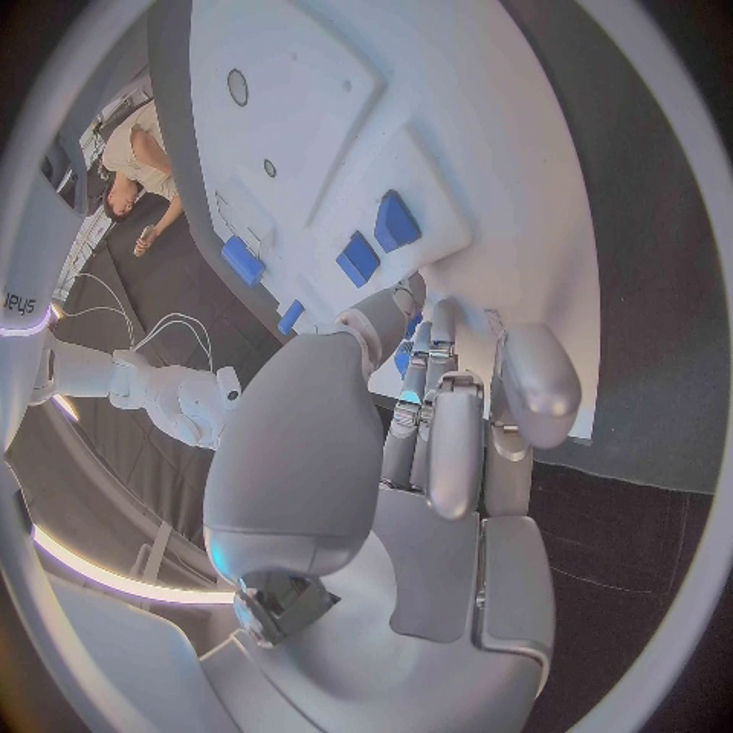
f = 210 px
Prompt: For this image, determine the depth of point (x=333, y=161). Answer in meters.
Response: Its depth is about 0.091 m.

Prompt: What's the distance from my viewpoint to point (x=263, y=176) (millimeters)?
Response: Point (x=263, y=176) sits about 125 mm away.

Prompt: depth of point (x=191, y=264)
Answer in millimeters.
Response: The depth is 951 mm.

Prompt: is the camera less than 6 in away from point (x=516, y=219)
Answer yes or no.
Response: Yes.

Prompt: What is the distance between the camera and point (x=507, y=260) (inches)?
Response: The camera is 3.3 in from point (x=507, y=260).

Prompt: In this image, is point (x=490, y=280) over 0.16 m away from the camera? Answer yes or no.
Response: No.

